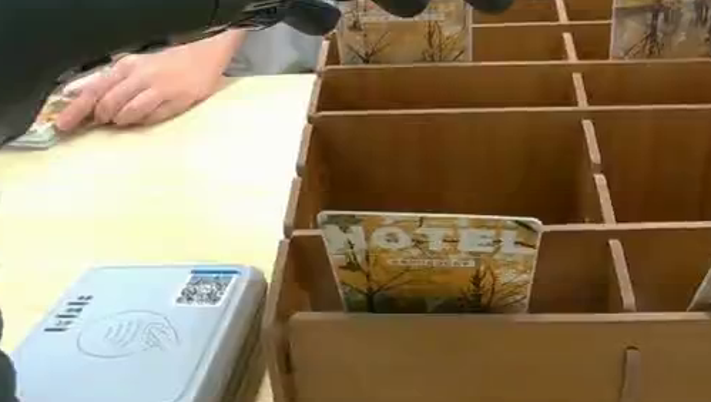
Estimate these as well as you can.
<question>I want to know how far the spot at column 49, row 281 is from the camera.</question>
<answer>33.5 cm</answer>
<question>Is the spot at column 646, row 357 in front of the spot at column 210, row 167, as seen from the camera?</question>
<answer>Yep</answer>
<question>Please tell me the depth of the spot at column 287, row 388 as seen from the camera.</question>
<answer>18.1 cm</answer>
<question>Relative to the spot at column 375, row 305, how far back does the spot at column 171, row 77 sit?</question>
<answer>37.9 cm</answer>
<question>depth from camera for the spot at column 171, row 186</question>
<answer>43.0 cm</answer>
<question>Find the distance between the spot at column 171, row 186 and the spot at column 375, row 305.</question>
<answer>28.8 cm</answer>
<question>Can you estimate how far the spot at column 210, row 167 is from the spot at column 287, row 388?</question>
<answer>29.4 cm</answer>
